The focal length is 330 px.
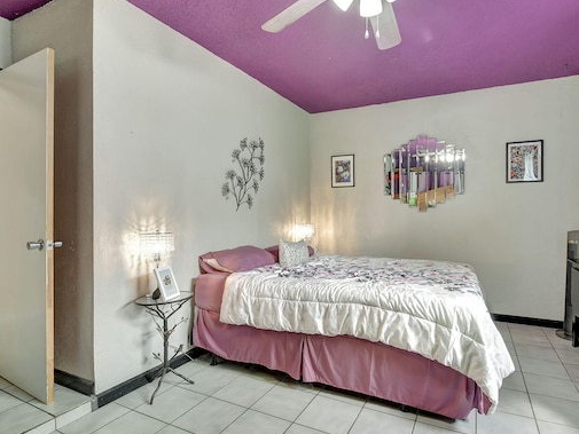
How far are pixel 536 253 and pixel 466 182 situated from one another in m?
1.08

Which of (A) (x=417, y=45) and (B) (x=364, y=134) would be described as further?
(B) (x=364, y=134)

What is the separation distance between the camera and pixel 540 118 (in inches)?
133

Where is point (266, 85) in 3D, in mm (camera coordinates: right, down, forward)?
(-250, -1523, 3815)

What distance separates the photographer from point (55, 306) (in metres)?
2.44

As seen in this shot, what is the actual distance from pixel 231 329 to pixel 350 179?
2.65 metres

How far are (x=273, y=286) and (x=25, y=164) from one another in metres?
1.78

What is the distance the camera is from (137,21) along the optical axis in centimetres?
245

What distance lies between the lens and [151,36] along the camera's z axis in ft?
8.39

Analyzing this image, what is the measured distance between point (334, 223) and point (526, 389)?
2.88 m

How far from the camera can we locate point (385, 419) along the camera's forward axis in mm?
1979

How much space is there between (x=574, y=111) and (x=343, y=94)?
98.7 inches

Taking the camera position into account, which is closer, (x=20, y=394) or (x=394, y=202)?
(x=20, y=394)

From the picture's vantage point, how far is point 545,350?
2.80 metres

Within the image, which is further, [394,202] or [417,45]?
[394,202]

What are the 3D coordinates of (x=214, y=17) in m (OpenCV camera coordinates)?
(-0.54, -1.49, 2.49)

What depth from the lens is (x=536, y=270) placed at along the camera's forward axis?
135 inches

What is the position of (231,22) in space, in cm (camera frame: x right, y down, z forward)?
(-43, -149, 253)

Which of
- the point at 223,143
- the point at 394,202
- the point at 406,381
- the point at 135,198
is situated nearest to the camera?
the point at 406,381

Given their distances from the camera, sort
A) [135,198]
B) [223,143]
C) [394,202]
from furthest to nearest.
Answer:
[394,202] > [223,143] > [135,198]

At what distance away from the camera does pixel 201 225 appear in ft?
9.83

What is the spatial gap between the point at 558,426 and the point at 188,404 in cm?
224

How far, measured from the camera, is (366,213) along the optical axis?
14.5ft
